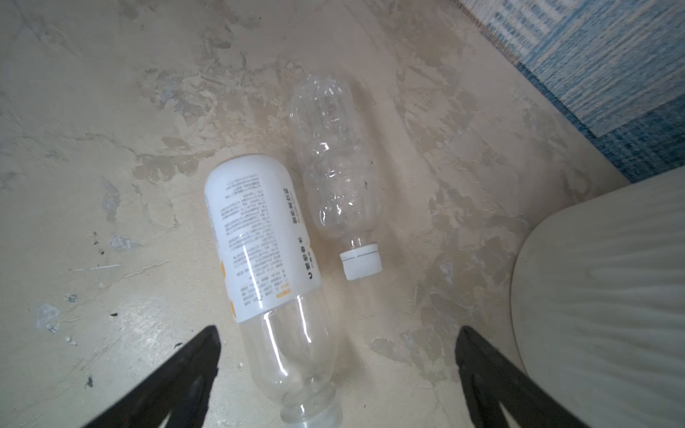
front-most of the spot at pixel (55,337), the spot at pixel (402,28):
spot at pixel (55,337)
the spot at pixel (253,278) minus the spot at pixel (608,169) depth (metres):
-0.125
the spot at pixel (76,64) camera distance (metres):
0.246
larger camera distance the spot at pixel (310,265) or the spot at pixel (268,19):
spot at pixel (268,19)
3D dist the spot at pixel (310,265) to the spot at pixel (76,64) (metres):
0.317
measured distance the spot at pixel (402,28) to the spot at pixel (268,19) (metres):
0.163
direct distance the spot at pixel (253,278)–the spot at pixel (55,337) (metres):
0.179
